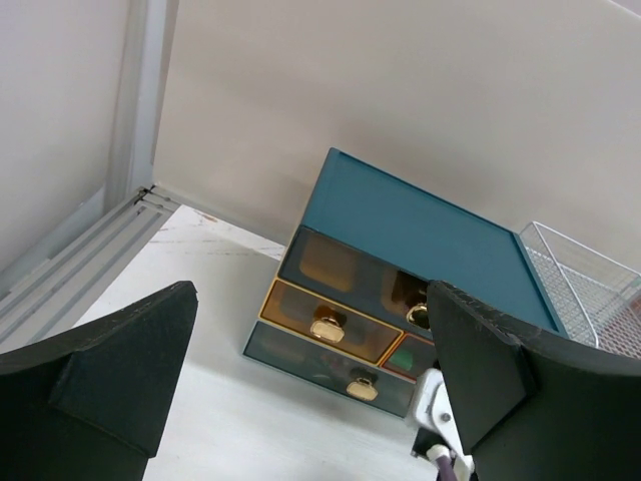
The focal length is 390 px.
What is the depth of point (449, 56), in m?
0.566
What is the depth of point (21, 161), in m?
0.496
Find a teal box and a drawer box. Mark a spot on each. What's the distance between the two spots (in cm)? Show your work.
Teal box: at (373, 229), depth ~ 44.3 cm
Drawer box: at (337, 326), depth ~ 45.1 cm
Offset across the image ~ 11.7 cm
Depth offset = 45.1 - 44.3 = 0.8 cm
Total distance = sqrt(offset across the image**2 + depth offset**2) = sqrt(11.7**2 + 0.8**2) = 11.7 cm
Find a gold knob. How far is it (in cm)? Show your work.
Pixel: (362, 388)
Opposite edges: (350, 382), (376, 395)
Size in pixels = sqrt((376 - 350)**2 + (395 - 382)**2) = 29 px
Actual size ~ 3.8 cm
Distance from the camera = focal length * actual size / size in pixels = 390 * 3.8 / 29 = 51.1 cm
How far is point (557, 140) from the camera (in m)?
0.608
